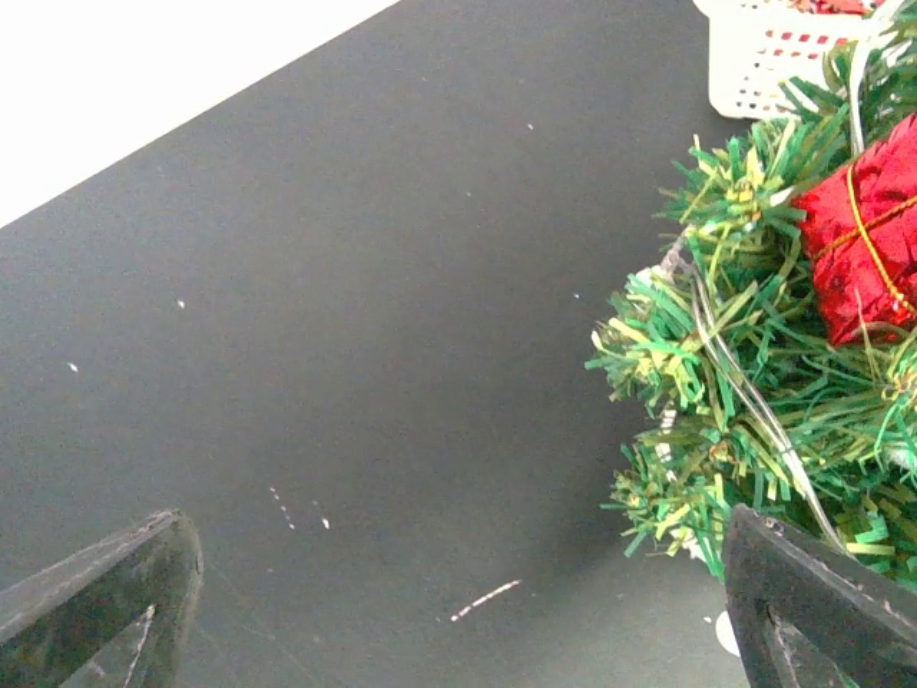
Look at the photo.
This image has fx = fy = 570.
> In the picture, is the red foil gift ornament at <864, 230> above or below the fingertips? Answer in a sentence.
In the picture, the red foil gift ornament at <864, 230> is above the fingertips.
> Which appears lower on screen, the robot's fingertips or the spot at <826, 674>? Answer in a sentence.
The spot at <826, 674> is lower in the frame.
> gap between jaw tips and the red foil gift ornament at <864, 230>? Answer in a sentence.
From the end effector fingertips to the red foil gift ornament at <864, 230> it is 9.5 centimetres.
